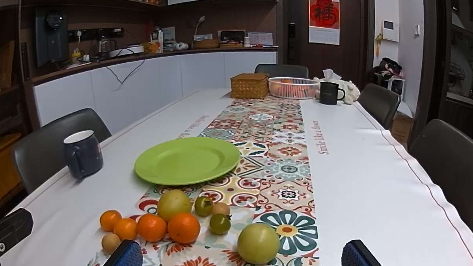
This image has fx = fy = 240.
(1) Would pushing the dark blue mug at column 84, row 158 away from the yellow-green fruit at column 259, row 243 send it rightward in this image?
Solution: No
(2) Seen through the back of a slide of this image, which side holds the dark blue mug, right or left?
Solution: Right
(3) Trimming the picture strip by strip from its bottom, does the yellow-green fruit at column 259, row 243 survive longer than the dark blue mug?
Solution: No
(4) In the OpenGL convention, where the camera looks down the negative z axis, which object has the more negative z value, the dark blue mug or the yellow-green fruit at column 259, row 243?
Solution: The dark blue mug
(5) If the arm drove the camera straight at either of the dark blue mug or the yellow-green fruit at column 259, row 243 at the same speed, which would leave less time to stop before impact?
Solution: The yellow-green fruit
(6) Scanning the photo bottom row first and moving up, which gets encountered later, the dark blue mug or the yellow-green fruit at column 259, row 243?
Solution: The dark blue mug
